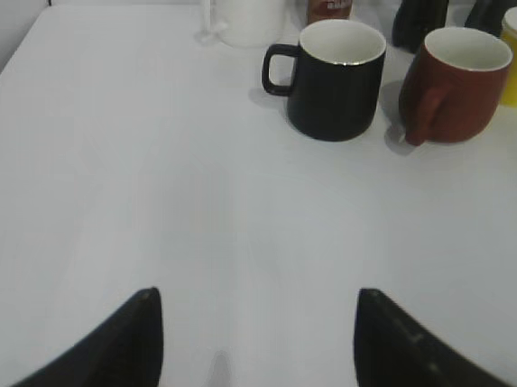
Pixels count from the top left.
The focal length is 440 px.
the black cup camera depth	0.40 meters
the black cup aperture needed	0.12 meters
